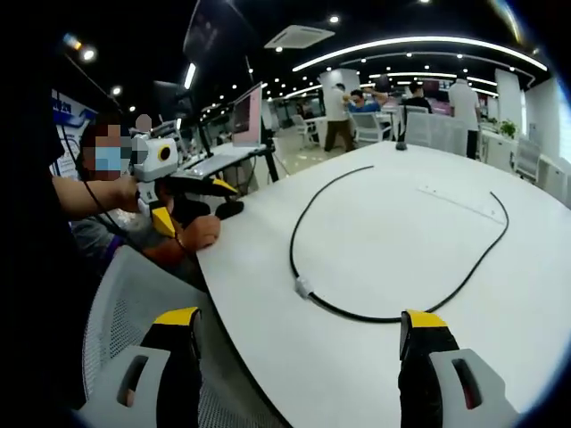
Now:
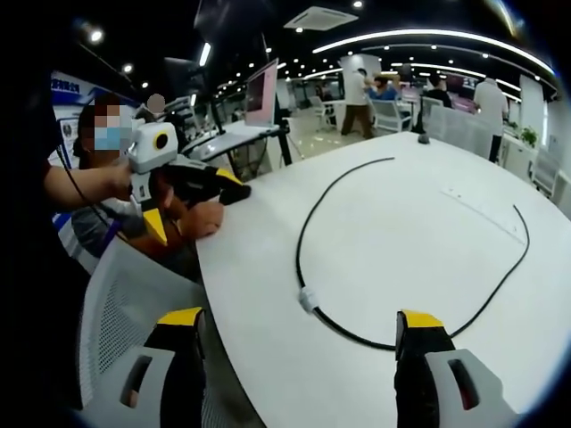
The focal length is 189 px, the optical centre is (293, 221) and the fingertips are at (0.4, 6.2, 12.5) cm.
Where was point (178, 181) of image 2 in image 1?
[177, 193]
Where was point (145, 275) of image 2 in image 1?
[153, 280]
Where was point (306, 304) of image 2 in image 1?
[302, 291]
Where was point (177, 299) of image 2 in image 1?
[183, 302]
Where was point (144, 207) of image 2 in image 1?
[153, 206]
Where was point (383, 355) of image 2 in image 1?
[374, 328]
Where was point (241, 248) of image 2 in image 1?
[239, 255]
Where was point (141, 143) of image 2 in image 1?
[147, 154]
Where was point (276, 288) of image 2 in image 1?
[274, 286]
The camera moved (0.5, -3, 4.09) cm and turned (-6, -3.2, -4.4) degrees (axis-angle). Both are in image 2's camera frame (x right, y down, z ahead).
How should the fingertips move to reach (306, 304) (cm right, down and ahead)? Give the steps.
Match in image 1: (302, 291)
Lens distortion: small
Without the rotation = (302, 291) rotated by (6, 3.2, 4.4) degrees = (308, 270)
Disparity in y = 270 - 304 = -34 px
Pixels from centre = 270 - 221 = 49 px
Depth = (focal length × move down - pixels from centre × move ahead) / disparity = (189 × (-3) - 49 × 4.09) / (-34) = (-567 - 200.41) / (-34) = -767.41 / (-34) = 22.6 cm
Right of the camera ≈ 1.7 cm
Down from the camera ≈ 10.7 cm
Offset = (right, down, depth) - fingertips = (1.7, 10.7, 22.6) - (0.4, 6.2, 12.5) = (1.3, 4.5, 10.1) cm
Between the fingers? no
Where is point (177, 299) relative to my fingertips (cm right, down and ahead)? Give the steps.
Match in image 1: (183, 302)
Lens distortion: significant, but it mostly cancels in the depth
Without the rotation = (183, 302) rotated by (6, 3.2, 4.4) degrees = (196, 270)
Disparity in y = 270 - 299 = -29 px
Pixels from centre = 270 - 221 = 49 px
Depth = (focal length × move down - pixels from centre × move ahead) / disparity = (189 × (-3) - 49 × 4.09) / (-29) = (-567 - 200.41) / (-29) = -767.41 / (-29) = 26.5 cm
Right of the camera ≈ -20.5 cm
Down from the camera ≈ 13.7 cm
Offset = (right, down, depth) - fingertips = (-20.5, 13.7, 26.5) - (0.4, 6.2, 12.5) = (-20.9, 7.5, 14.0) cm
Between the fingers? no
